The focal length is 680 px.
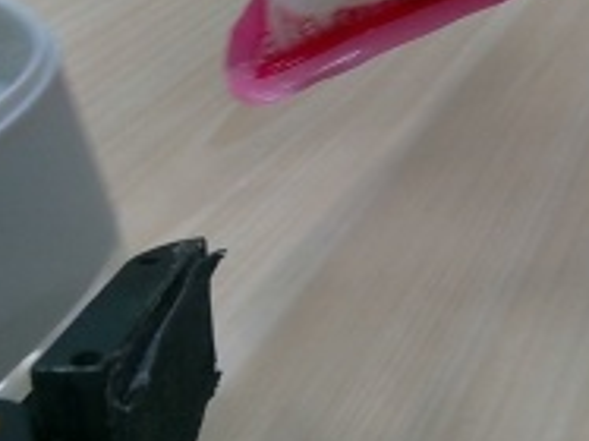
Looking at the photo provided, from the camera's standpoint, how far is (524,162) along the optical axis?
0.768 feet

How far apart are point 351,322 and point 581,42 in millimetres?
180

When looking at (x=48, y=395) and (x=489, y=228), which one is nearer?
(x=48, y=395)

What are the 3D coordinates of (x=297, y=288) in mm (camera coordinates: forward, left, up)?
(202, -1, -20)

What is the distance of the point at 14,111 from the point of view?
9.4 cm

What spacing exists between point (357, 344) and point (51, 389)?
0.125 meters

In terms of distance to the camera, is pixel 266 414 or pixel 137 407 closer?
pixel 137 407

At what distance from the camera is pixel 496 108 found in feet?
0.846

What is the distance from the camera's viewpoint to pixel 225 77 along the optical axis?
0.931 ft

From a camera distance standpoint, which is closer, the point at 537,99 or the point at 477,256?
the point at 477,256

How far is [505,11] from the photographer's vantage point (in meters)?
0.309

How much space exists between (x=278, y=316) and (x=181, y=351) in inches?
4.40

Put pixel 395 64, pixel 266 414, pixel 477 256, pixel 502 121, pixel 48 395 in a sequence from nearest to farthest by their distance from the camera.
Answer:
pixel 48 395
pixel 266 414
pixel 477 256
pixel 502 121
pixel 395 64

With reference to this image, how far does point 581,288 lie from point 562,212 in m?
0.032

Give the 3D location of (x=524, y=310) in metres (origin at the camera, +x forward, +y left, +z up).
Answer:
(0.190, -0.066, -0.026)

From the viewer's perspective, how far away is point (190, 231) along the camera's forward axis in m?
0.221

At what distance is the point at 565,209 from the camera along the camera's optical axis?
217 millimetres

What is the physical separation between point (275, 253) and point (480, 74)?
125mm

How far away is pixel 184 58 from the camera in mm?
296

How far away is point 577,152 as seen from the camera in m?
0.236

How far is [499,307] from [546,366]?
0.022 m

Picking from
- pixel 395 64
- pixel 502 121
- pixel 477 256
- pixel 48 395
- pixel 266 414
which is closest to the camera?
pixel 48 395

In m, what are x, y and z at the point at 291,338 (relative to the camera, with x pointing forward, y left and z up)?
(0.189, 0.000, -0.033)
